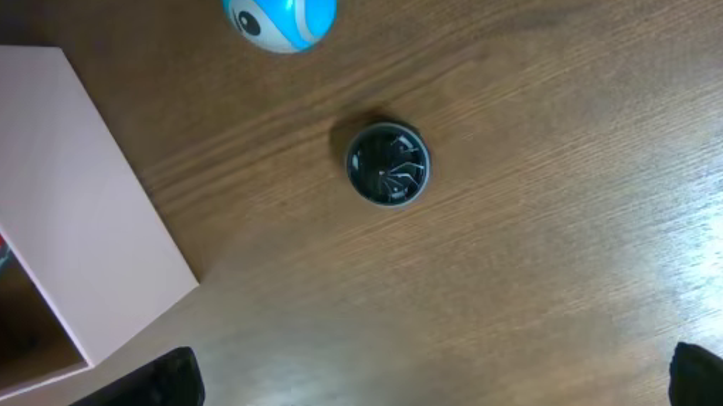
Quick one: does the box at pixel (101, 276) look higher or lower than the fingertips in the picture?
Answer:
higher
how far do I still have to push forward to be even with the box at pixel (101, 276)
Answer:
150 mm
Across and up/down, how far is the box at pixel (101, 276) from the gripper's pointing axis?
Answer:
left 188 mm, then down 77 mm
